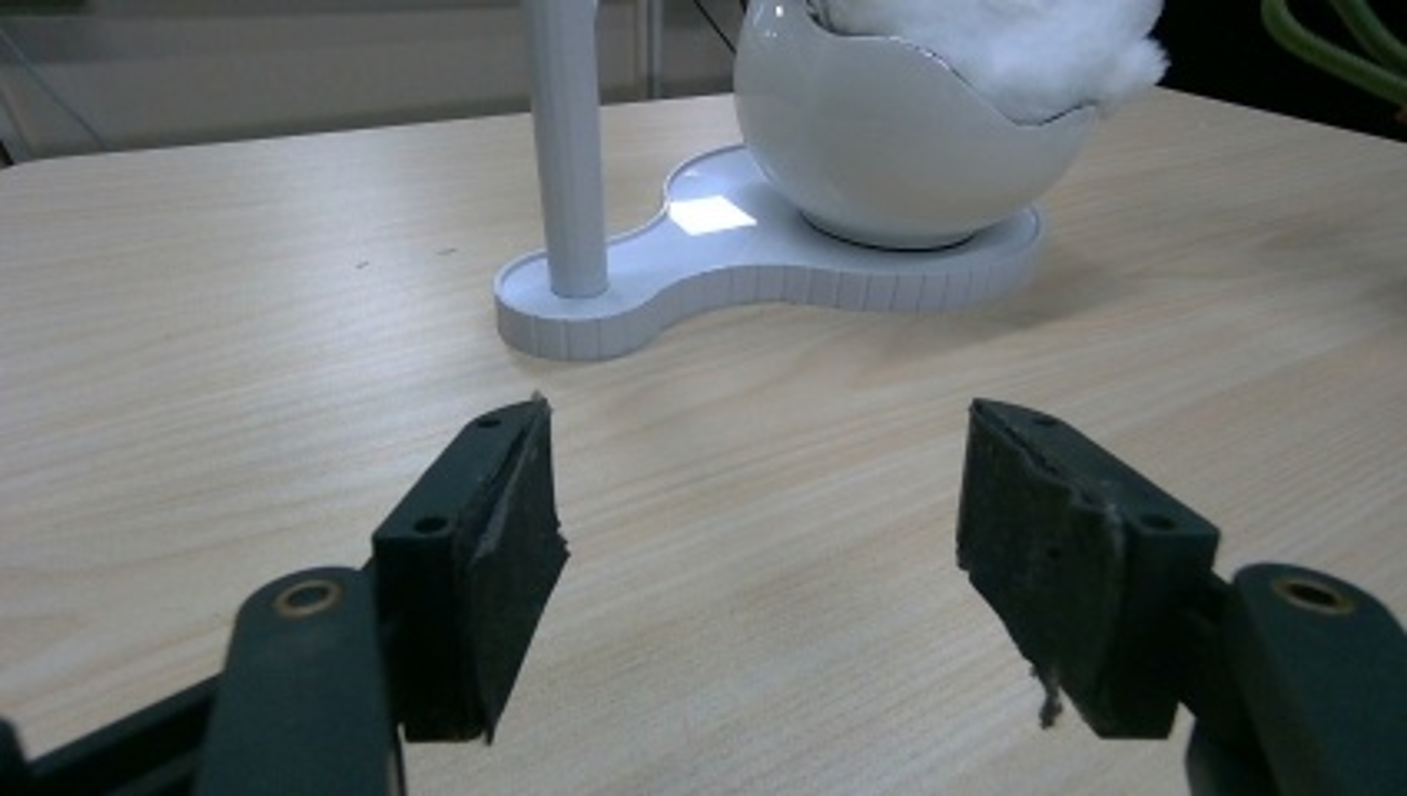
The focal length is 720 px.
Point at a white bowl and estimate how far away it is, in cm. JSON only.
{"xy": [890, 154], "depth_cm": 23.2}
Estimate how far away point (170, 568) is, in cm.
15.4
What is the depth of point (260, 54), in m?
1.27
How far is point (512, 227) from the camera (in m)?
0.32
